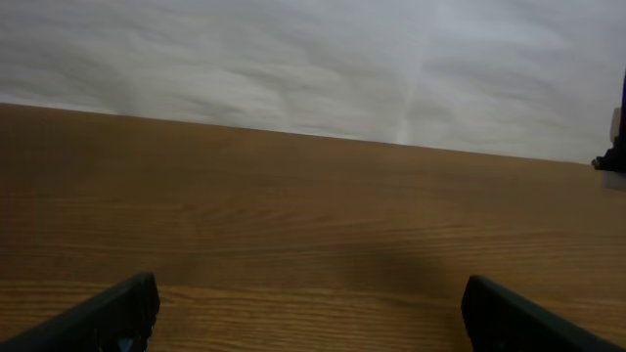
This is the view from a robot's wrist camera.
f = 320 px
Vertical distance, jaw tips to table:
174 mm
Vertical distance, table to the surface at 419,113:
70 mm
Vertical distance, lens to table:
253 mm
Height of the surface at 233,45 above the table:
154 mm
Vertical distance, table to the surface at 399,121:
50 mm
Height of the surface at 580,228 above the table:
0 mm
